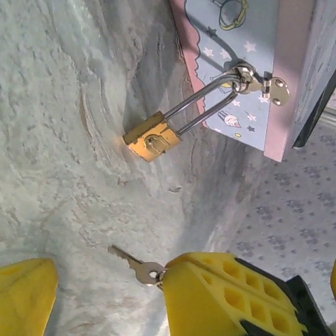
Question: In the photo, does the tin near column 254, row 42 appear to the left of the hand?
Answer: No.

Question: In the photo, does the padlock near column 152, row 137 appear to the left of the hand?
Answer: Yes.

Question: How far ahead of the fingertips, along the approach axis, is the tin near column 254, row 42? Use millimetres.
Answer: Looks like 76 millimetres.

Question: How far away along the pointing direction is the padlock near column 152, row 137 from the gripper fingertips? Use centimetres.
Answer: 7.5 centimetres more.

